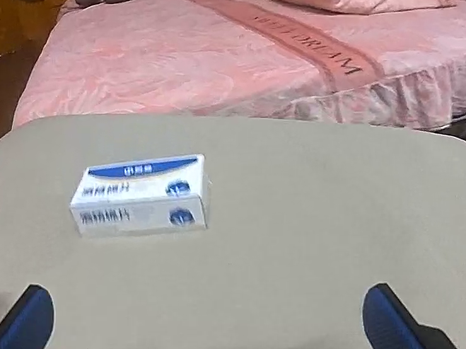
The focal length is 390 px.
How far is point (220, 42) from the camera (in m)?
0.836
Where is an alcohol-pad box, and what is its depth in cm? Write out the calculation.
Position in the image: (160, 193)
Endpoints: (70, 206), (208, 190)
Size in pixels = √((208 - 70)² + (206 - 190)²) = 139 px
Actual size ≈ 10.6 cm
Distance = focal length · actual size / size in pixels = 390 · 10.6 / 139 = 29.7 cm
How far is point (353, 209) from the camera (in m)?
0.280
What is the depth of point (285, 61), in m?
0.713
